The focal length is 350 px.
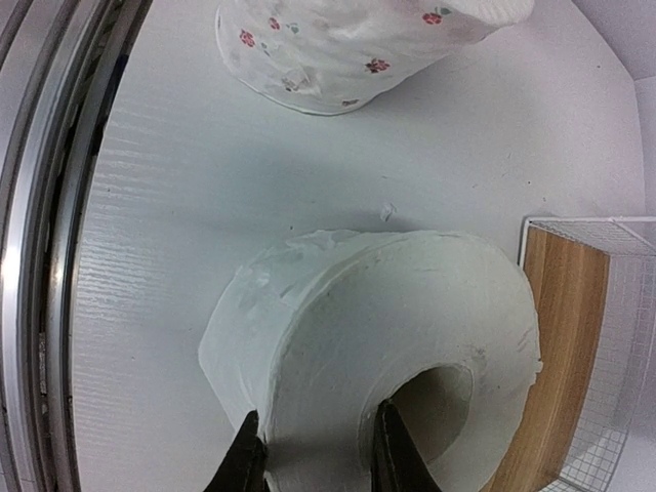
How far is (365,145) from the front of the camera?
19.8cm

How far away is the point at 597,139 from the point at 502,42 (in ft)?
0.65

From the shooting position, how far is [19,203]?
0.12 meters

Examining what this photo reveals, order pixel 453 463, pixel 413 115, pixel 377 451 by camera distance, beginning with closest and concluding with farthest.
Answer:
pixel 377 451 → pixel 453 463 → pixel 413 115

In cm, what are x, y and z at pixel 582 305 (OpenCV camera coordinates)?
(26.9, 6.1, 29.0)

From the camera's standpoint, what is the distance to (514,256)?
0.834 feet

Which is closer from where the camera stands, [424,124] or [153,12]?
[153,12]

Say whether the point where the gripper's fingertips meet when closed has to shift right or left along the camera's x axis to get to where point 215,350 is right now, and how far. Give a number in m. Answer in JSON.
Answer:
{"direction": "left", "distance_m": 0.048}

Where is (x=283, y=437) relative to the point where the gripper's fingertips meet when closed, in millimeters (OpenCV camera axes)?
(-8, -8, -19)

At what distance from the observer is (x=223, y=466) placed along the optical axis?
0.06m

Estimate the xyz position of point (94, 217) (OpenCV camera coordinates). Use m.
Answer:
(-0.108, -0.014, 0.144)

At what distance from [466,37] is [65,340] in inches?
8.44

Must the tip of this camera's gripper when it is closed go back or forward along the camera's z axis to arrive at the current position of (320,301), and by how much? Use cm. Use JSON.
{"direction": "back", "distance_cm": 1.8}

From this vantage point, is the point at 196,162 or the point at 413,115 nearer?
the point at 196,162

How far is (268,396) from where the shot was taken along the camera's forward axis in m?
0.07

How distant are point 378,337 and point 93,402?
0.15 meters

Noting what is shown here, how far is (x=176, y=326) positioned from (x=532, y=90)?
0.34 metres

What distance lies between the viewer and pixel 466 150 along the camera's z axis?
0.756 feet

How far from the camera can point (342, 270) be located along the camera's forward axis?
3.04 inches

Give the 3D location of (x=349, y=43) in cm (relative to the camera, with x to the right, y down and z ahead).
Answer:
(1.0, -7.3, 11.1)

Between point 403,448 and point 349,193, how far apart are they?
14.6 cm

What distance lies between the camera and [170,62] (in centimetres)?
15.4

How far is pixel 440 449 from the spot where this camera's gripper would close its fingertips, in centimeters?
4.2

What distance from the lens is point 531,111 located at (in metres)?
0.27

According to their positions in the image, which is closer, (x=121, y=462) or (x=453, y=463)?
(x=453, y=463)

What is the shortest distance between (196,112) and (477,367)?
6.50 inches

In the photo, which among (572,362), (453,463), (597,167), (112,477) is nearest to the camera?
(453,463)
